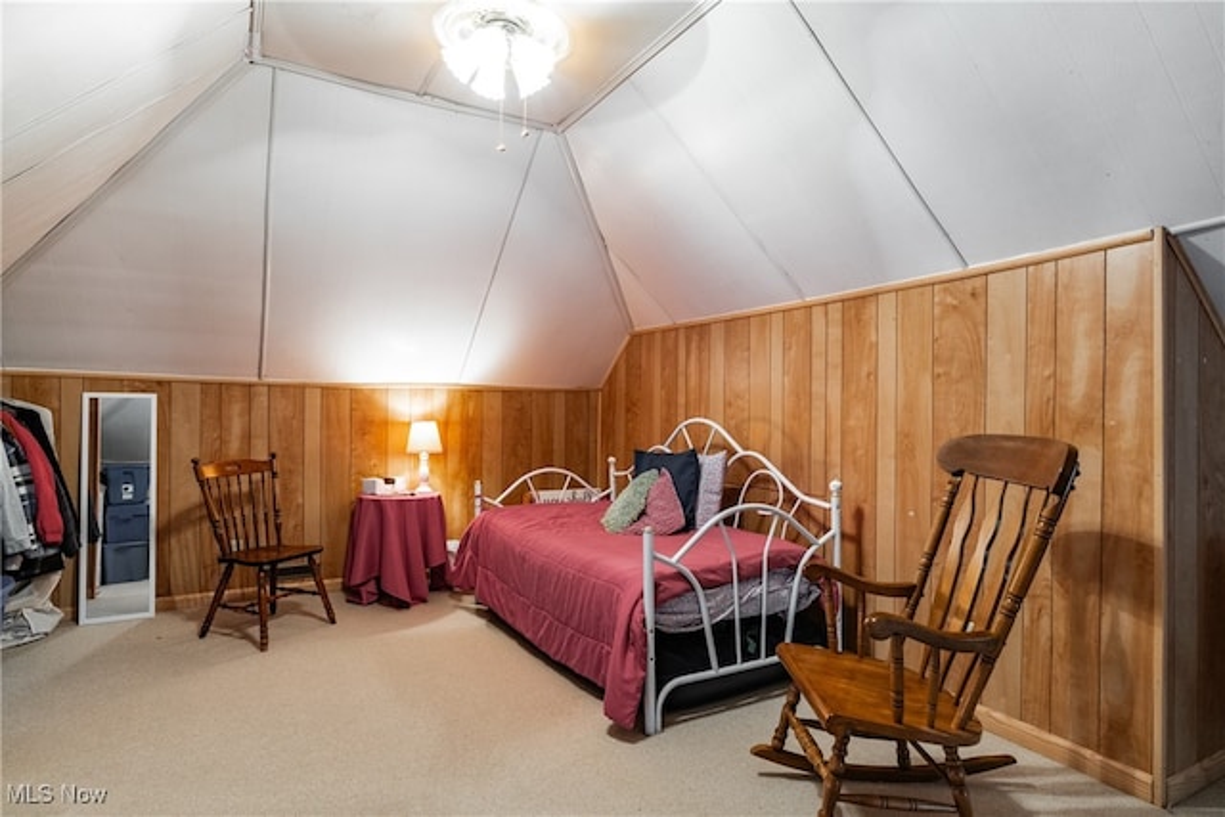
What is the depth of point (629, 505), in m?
3.369
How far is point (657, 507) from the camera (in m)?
3.312
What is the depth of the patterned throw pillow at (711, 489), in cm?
344.3
